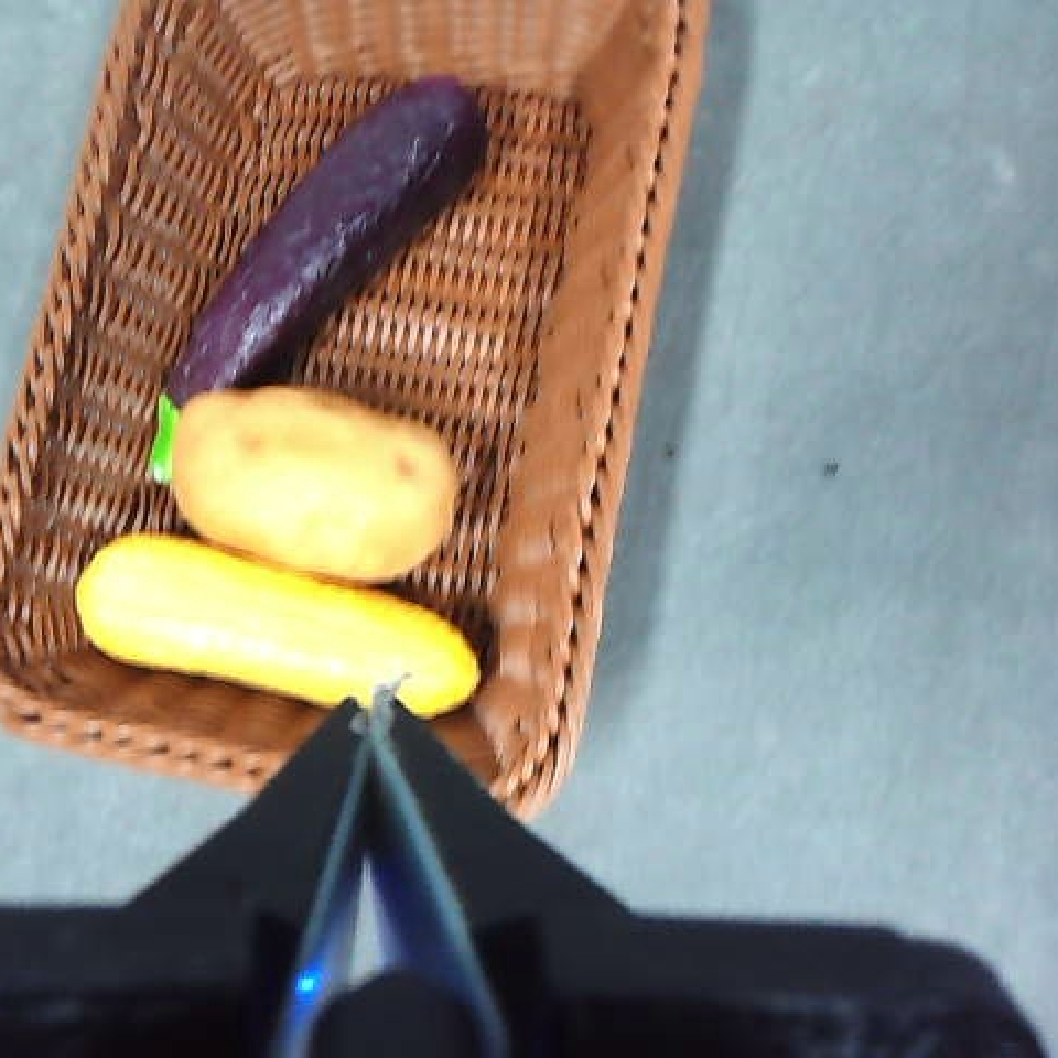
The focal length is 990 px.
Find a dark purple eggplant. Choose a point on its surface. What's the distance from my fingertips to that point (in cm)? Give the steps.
Where the fingertips would meet: at (382, 717), depth ≈ 13.4 cm
Dark purple eggplant: at (333, 228), depth ≈ 33.1 cm
Forward = object depth − fingertip depth = 33.1 − 13.4 = 19.7 cm
Right of the fingertips ≈ -1.6 cm
Down from the fingertips ≈ -12.5 cm
Straight-line distance = √(forward² + right² + down²) = √(19.7² + (-1.6)² + (-12.5)²) = 23.4 cm
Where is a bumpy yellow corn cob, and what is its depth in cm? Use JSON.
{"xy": [274, 627], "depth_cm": 30.6}
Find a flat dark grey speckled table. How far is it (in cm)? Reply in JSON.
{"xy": [862, 552], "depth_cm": 33.7}
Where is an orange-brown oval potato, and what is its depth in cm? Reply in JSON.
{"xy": [316, 481], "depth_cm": 29.4}
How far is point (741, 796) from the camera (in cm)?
32.9
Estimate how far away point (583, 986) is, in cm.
5.3
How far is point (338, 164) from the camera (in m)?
0.334
